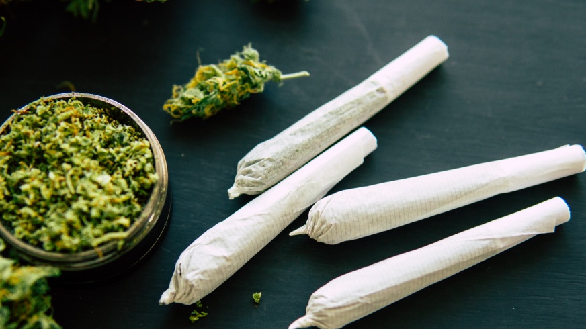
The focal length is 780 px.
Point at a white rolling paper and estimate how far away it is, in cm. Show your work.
Location: (431, 195)
Endpoints: (290, 233), (584, 154)
Size in the image = √((584 − 290)² + (233 − 154)²) = 304 px
Actual size ≈ 8.5 cm
Depth = focal length × actual size / size in the image = 780 × 8.5 / 304 = 21.8 cm
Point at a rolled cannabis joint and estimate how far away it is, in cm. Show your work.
Location: (423, 266)
Endpoints: (288, 328), (566, 205)
Size in the image = √((566 − 288)² + (328 − 205)²) = 304 px
Actual size ≈ 8.3 cm
Depth = focal length × actual size / size in the image = 780 × 8.3 / 304 = 21.3 cm
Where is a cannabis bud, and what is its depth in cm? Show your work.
Location: (224, 85)
Endpoints: (163, 108), (307, 72)
Size in the image = √((307 − 163)² + (108 − 72)²) = 148 px
Actual size ≈ 4.3 cm
Depth = focal length × actual size / size in the image = 780 × 4.3 / 148 = 22.7 cm
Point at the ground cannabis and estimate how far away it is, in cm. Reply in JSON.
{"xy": [69, 176], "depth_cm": 19.7}
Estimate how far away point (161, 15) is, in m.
0.24
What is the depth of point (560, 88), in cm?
23.8
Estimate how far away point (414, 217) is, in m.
0.22
